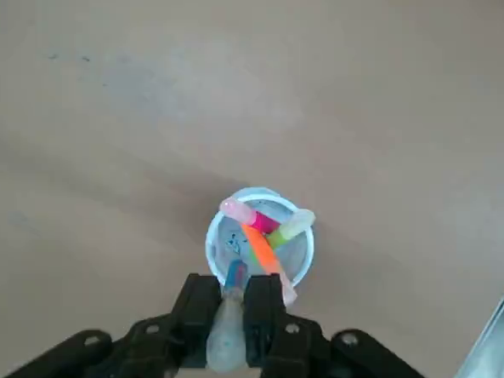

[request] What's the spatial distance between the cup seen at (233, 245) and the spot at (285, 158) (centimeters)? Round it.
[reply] 11 centimetres.
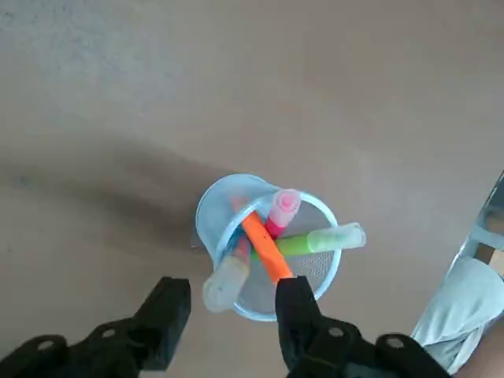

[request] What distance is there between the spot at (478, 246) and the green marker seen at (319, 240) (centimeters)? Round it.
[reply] 181 centimetres.
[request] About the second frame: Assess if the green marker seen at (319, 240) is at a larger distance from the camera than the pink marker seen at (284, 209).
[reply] Yes.
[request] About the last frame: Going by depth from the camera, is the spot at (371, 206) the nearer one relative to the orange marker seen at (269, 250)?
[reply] No.
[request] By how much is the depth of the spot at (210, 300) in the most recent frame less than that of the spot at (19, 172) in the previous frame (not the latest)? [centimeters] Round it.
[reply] 22 centimetres.
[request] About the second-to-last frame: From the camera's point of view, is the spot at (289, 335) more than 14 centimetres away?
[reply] No.
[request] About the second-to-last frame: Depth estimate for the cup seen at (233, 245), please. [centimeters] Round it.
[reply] 36 centimetres.
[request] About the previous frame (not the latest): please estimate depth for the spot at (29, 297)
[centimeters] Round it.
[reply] 37 centimetres.
